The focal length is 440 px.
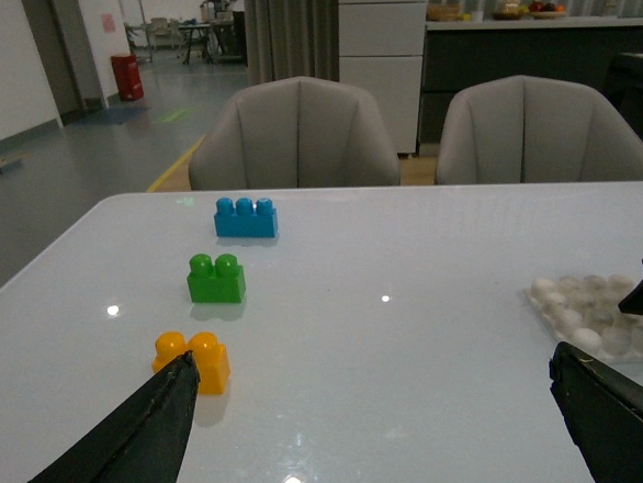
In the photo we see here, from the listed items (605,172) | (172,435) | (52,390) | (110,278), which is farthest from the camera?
(605,172)

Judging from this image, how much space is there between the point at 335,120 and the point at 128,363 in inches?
28.84

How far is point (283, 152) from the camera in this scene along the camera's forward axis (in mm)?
1052

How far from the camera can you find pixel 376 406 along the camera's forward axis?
410 millimetres

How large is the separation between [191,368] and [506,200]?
0.840m

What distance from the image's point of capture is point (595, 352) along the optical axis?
1.461 feet

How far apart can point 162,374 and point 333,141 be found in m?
0.982

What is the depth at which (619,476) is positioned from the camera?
0.079 m

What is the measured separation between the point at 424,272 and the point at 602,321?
0.722ft

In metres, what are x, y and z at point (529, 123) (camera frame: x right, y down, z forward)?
(0.487, -0.276, 1.027)

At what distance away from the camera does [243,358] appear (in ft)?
1.548

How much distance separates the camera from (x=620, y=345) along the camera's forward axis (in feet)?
1.476

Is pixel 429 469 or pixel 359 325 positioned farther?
pixel 359 325

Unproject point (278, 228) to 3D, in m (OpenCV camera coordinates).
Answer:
(-0.074, -0.021, 0.747)

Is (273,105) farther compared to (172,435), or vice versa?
(273,105)

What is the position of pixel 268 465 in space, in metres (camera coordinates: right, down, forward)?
(-0.044, 0.187, 0.358)

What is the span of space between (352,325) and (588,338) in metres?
0.253

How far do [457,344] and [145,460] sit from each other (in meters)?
0.446

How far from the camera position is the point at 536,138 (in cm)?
102.8

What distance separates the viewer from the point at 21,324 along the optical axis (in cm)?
53.8

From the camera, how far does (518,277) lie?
0.590 meters

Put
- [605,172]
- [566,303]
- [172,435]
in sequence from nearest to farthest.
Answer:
[172,435], [566,303], [605,172]

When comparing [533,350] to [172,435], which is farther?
[533,350]
